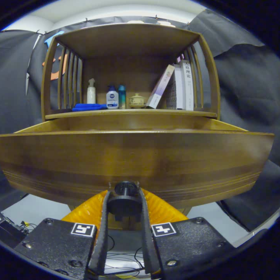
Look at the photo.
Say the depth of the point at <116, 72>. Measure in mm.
Approx. 566 millimetres.
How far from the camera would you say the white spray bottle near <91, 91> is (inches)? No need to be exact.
Approx. 22 inches.
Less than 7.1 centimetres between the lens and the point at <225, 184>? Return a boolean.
False
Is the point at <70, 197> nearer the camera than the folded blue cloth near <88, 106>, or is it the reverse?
The point at <70, 197>.
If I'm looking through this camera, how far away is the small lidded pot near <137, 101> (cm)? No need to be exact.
Approx. 57 centimetres.
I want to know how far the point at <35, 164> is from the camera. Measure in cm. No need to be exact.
Approx. 13 centimetres.
